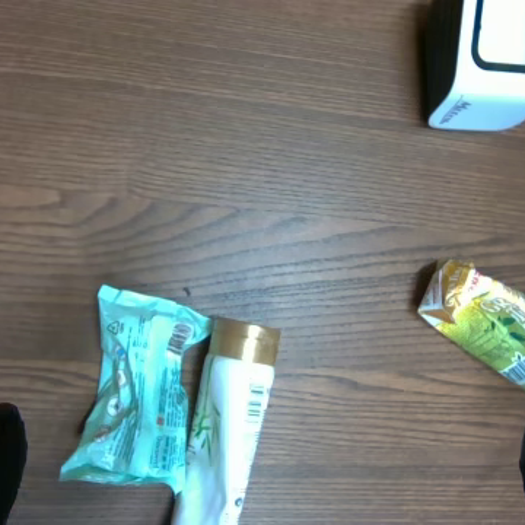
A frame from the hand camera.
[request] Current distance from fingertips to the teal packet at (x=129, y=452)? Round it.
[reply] About 0.24 meters straight-line.
